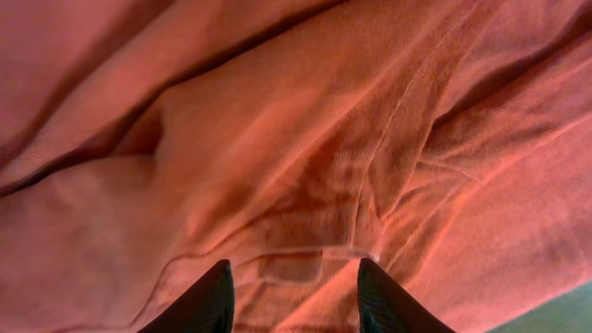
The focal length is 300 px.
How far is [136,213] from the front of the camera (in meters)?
0.10

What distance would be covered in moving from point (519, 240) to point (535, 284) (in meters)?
0.02

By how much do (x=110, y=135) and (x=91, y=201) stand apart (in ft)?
0.08

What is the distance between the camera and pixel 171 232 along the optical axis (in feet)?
0.35

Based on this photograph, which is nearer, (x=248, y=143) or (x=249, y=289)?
(x=248, y=143)

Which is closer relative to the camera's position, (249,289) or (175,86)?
(175,86)

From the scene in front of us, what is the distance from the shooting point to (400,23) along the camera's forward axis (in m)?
0.09

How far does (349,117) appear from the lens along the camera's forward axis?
0.11m

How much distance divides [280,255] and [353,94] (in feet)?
0.22

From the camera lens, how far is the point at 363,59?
9.7cm

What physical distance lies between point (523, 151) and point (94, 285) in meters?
0.16

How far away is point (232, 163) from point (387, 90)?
0.194ft

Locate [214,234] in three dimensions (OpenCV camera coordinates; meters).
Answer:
(-0.032, 0.026, 0.117)

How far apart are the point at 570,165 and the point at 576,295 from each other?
7.3cm

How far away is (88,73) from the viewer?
0.11 m

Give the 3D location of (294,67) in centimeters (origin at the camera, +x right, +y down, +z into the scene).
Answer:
(0.0, -3.1, 9.6)

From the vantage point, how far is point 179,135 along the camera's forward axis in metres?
0.10

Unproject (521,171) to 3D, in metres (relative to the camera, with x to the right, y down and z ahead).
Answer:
(0.087, 0.002, 0.115)

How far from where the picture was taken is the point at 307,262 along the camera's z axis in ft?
0.37

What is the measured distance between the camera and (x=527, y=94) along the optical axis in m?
0.10
